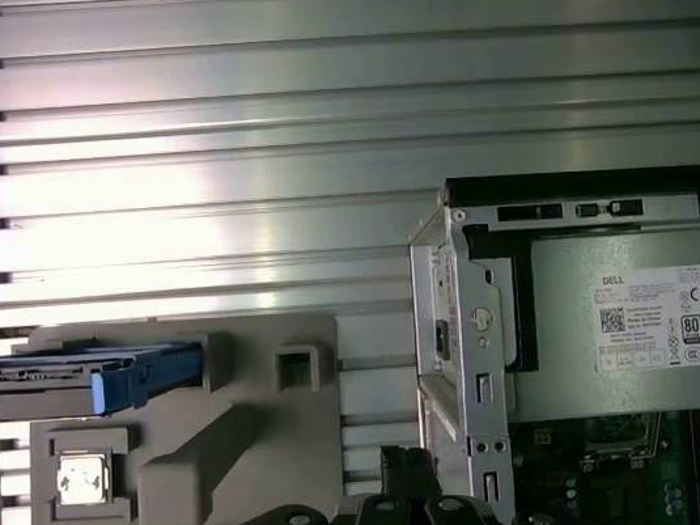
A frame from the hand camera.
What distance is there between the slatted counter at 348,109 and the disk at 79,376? Around 25.6 cm, point to point.
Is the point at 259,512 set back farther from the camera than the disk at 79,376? yes
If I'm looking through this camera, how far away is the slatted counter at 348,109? Looks like 38.4 cm.
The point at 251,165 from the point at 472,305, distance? Roughly 23.5 cm in a straight line.
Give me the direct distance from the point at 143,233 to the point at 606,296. Around 31.0 cm.
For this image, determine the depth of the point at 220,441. 28.3 cm or so.
